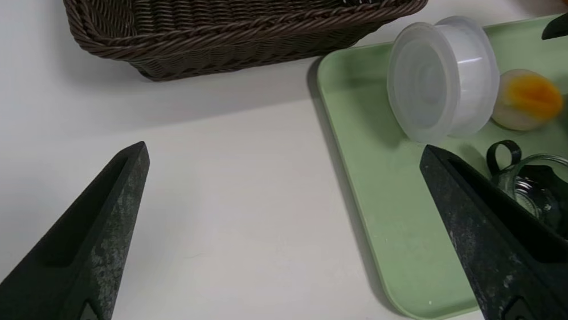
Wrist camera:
Judging by eye, the point at (x=288, y=51) is 14.4 in from the camera.
The point at (x=28, y=33) lies at a distance from the point at (x=13, y=210) of about 7.9 in.
From where the picture was taken, the point at (x=20, y=77) is about 14.1 in away.
The distance between the lens and the point at (x=415, y=157) is 14.5 in.
Of the point at (x=13, y=210) and the point at (x=20, y=32), the shallower in depth is the point at (x=13, y=210).
The estimated depth of the point at (x=306, y=114) from the camera is 14.8 in.
Relative to the camera, the point at (x=28, y=33) sits at a depth of 14.9 in.
